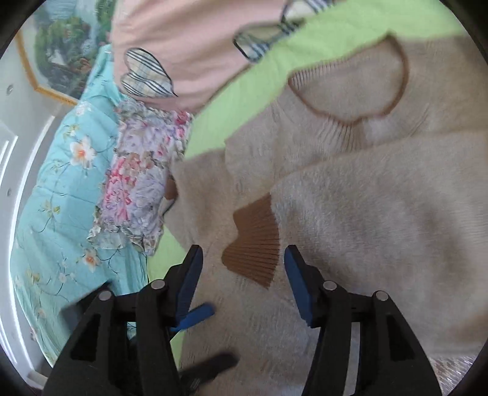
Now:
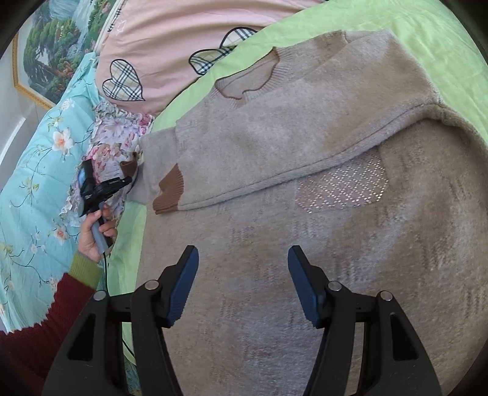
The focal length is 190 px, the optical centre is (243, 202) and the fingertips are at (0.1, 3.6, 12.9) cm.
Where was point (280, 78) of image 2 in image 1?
[423, 101]
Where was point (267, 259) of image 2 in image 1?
out of view
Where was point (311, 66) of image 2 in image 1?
[468, 96]
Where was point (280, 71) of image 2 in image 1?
[418, 86]
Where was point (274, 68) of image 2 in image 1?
[406, 78]
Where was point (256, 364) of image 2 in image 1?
out of view
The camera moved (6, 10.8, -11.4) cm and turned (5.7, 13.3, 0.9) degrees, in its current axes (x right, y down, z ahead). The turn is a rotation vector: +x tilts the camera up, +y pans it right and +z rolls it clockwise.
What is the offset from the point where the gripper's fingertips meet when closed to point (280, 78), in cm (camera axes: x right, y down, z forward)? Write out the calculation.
Match in image 1: (423, 101)
Lens distortion: too large to triangulate
Depth by eye ≈ 22.4 cm
Right of the camera ≈ 5.3 cm
Down from the camera ≈ -17.7 cm
From the fingertips = (right, down, depth) − fingertips = (5.3, -17.7, 22.4) − (0.1, 3.6, 12.9) = (5.2, -21.3, 9.5) cm
Between the fingers? no
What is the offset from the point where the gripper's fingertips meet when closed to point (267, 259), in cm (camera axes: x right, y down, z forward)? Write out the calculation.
Match in image 1: out of view, so can't triangulate
Depth by eye ≈ 15.3 cm
Right of the camera ≈ 2.0 cm
Down from the camera ≈ 4.8 cm
From the fingertips = (right, down, depth) − fingertips = (2.0, 4.8, 15.3) − (0.1, 3.6, 12.9) = (1.9, 1.2, 2.4) cm
Between the fingers? no
